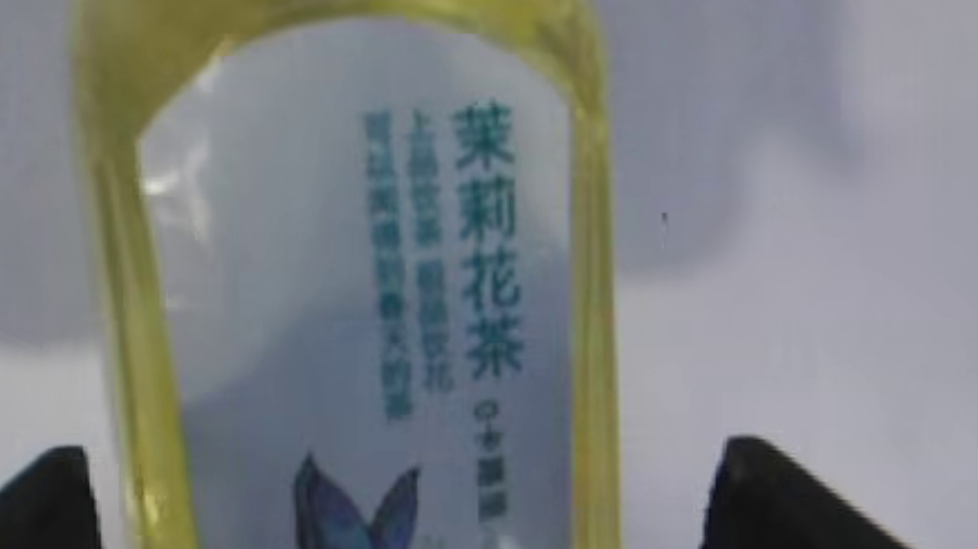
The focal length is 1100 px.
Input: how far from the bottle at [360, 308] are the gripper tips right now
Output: 2.2 cm
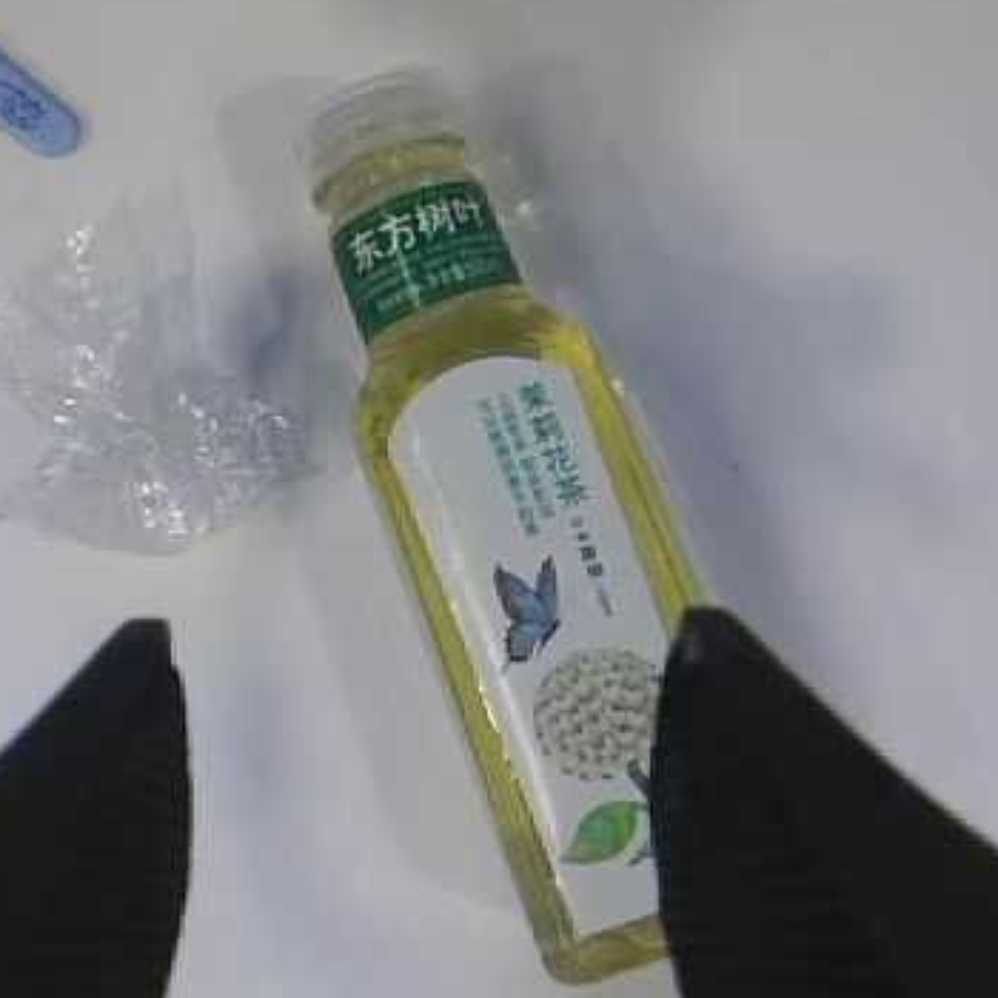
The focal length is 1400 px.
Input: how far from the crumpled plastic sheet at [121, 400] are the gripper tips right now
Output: 26.3 cm
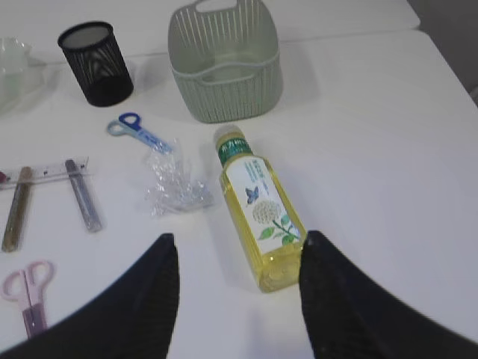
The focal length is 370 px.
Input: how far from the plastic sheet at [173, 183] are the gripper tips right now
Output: 36.3 cm
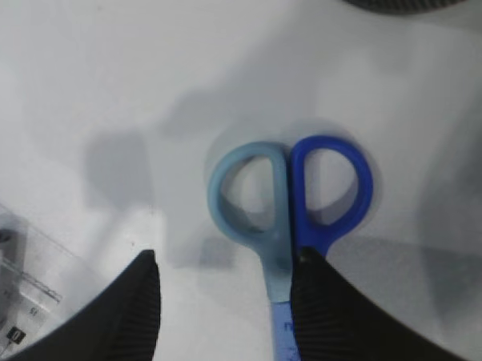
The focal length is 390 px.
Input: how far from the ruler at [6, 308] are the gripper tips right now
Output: 7.5 cm
